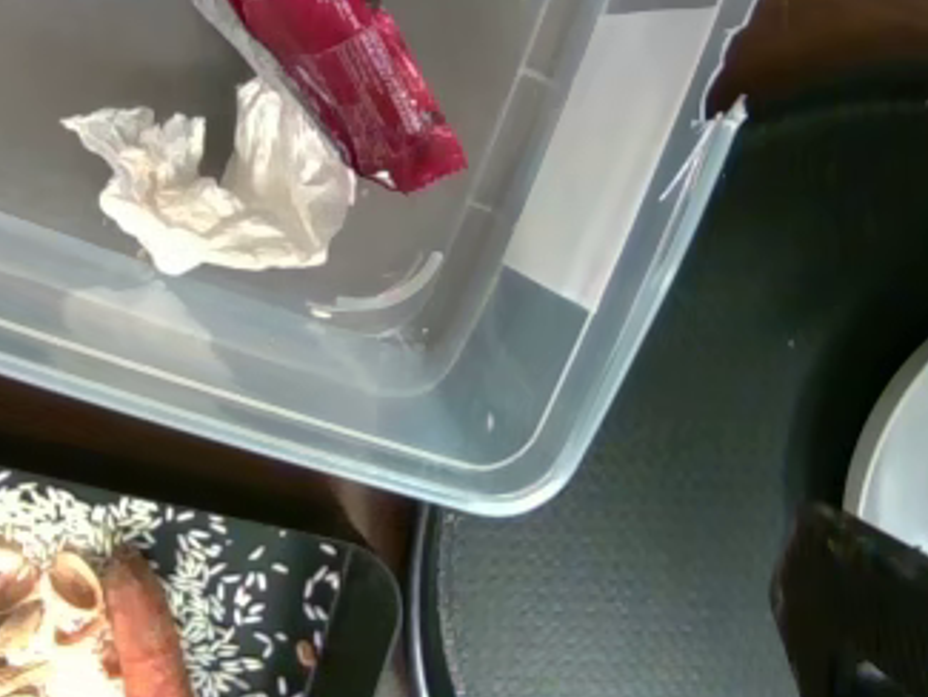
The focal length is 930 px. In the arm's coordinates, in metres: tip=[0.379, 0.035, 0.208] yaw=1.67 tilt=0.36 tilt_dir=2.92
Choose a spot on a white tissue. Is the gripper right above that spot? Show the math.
White tissue: at (252, 224)
Going straight down, the gripper lands at: (257, 270)
Gap right in the image ≈ -0.002 m
Gap up in the image ≈ 0.013 m
Image right, in the arm's axes = (cos(yaw), sin(yaw)) = (cos(1.67), sin(1.67)) = (-0.099, 0.995)
Image up, in the arm's axes = (-sin(yaw), cos(yaw)) = (-0.995, -0.099)
Move = gap right × image right + gap up × image up = -0.002 × (-0.099, 0.995) + 0.013 × (-0.995, -0.099) = (-0.013, -0.003) m
New position = tip + move = (0.379, 0.035) + (-0.013, -0.003) = (0.366, 0.032) m
Length of the move = √((-0.013)² + (-0.003)²) = 0.013 m
Lined up (within 0.02 m)? 0.013 < 0.02, so yes
